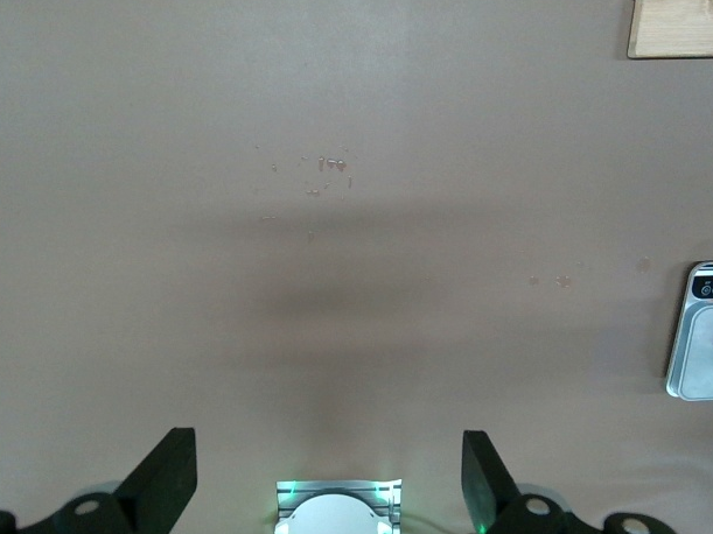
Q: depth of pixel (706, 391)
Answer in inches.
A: 24 inches.
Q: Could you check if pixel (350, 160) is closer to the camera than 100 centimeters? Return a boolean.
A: True
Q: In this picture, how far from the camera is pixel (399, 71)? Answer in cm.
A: 51 centimeters.
